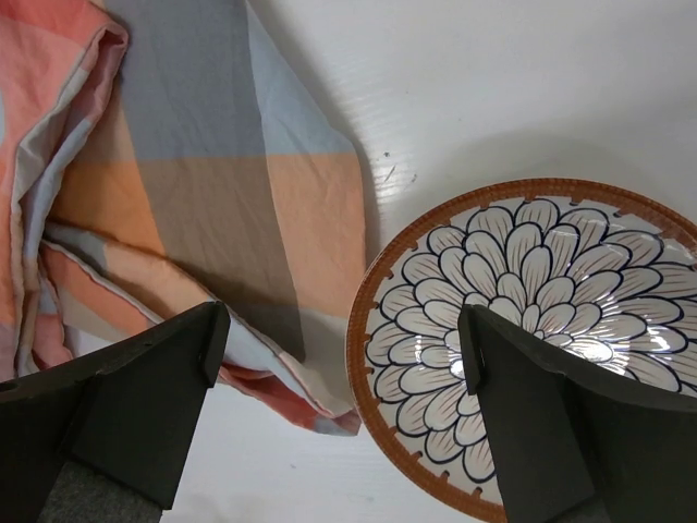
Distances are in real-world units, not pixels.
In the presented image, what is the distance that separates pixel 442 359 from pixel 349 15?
0.211 metres

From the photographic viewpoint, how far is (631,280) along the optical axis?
228 millimetres

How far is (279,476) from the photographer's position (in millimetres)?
341

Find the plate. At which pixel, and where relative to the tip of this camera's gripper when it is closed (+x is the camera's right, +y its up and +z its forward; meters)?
(523, 283), offset (0.102, 0.004, 0.100)

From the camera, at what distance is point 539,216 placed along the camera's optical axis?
8.90 inches

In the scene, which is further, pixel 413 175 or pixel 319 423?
pixel 319 423

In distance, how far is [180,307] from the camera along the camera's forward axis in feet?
1.005

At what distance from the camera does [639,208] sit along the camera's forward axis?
19.8cm

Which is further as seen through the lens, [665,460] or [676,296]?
[676,296]

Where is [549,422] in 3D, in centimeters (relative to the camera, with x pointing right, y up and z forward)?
(3.8, -3.3, 8.5)

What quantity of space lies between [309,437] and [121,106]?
268 mm

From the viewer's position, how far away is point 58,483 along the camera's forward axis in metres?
0.071

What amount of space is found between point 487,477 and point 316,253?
0.177 metres

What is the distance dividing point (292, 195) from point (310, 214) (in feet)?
0.054

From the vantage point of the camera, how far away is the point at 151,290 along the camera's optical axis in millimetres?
310

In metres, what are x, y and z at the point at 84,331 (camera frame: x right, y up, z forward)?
(-0.222, -0.060, 0.344)

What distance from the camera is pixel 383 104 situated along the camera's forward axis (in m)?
0.246

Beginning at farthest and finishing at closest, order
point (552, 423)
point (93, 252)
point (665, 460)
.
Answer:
point (93, 252)
point (552, 423)
point (665, 460)
